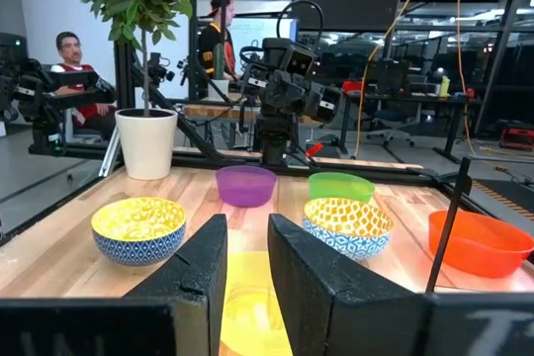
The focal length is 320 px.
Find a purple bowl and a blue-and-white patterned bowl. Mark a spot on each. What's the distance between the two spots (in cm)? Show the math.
Purple bowl: at (252, 189), depth ≈ 58.3 cm
Blue-and-white patterned bowl: at (345, 222), depth ≈ 49.6 cm
Difference across the image ≈ 14.4 cm
Depth difference = 58.3 - 49.6 = 8.7 cm
Distance = √(difference across the image² + depth difference²) = √(14.4² + 8.7²) = 16.8 cm
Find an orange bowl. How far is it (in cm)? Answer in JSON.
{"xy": [500, 252], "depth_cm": 38.9}
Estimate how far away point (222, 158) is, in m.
0.783
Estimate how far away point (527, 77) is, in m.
3.509
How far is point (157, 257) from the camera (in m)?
0.377
